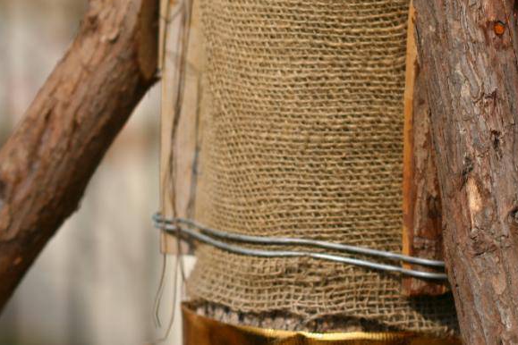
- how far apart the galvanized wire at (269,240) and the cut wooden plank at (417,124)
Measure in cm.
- 12.6 cm
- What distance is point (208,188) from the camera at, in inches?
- 47.0 in
